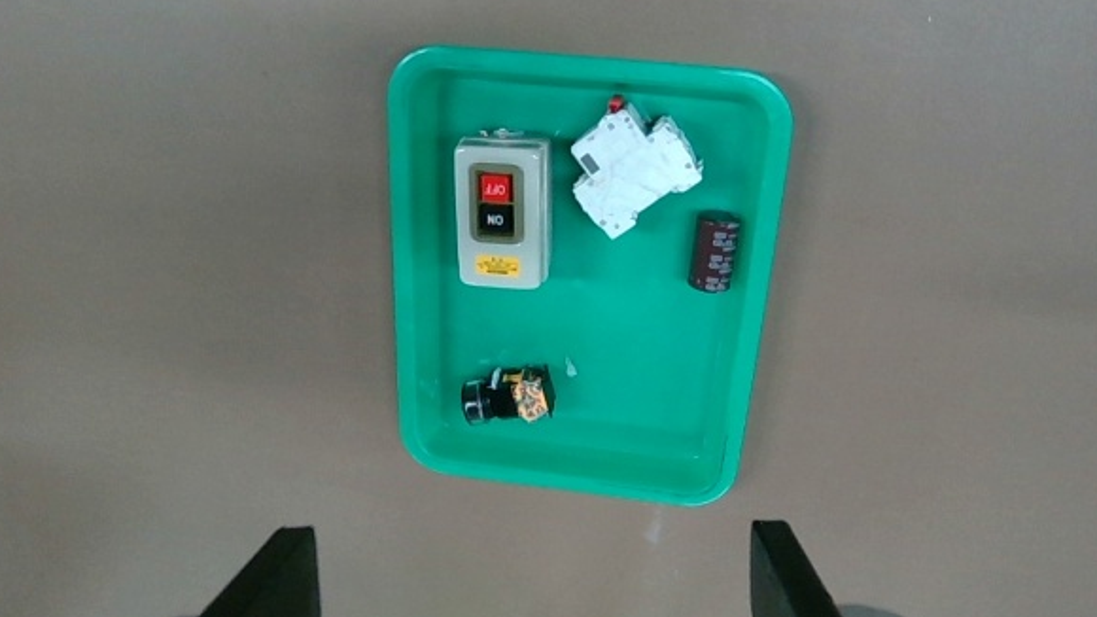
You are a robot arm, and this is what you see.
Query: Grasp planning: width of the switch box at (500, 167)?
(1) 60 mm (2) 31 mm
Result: 1
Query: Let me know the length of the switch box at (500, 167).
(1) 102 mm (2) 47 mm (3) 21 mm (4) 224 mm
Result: 1
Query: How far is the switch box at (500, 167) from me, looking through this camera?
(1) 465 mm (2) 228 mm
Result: 1
